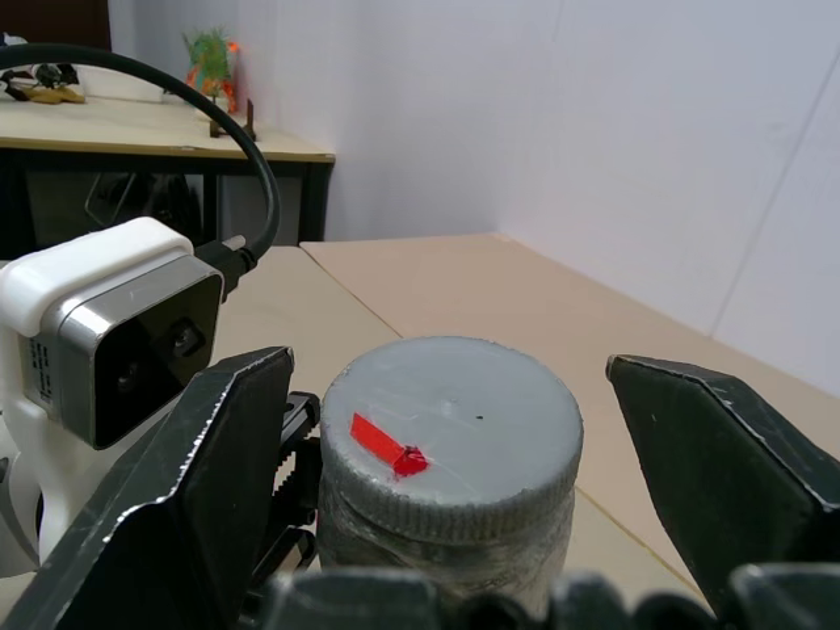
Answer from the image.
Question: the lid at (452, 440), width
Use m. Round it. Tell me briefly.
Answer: That'd be about 0.04 m.

